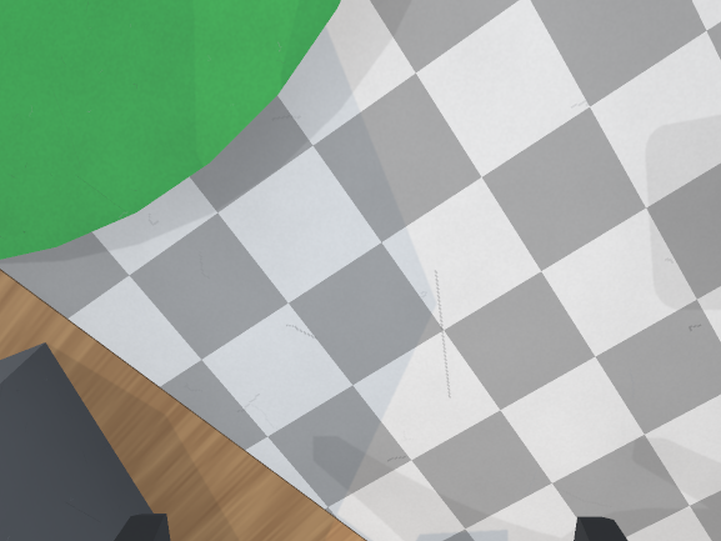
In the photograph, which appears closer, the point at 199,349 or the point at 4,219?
the point at 4,219

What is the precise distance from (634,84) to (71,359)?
0.461ft

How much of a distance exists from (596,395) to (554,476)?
25 millimetres

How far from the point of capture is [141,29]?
0.119 m

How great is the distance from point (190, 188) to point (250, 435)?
0.064m

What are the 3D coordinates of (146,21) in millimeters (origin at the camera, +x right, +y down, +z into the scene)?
(-39, -46, 118)

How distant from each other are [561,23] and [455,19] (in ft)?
0.069

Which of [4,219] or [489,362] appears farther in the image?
[489,362]

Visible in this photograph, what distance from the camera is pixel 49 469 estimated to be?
13.9 cm

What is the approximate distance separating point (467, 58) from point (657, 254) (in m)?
0.061

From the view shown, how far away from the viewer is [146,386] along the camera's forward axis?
15.6cm

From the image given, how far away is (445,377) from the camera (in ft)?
0.508

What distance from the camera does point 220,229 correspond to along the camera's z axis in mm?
143

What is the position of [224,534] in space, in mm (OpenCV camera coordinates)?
(-36, 70, 171)

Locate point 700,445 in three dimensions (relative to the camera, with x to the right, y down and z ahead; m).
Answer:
(0.085, 0.044, 0.160)

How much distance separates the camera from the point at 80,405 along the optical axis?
0.157 meters

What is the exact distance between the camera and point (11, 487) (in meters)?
0.127

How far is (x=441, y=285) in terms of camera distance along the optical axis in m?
0.147

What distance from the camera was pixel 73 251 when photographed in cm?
14.6

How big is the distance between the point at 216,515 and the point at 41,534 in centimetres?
4.8
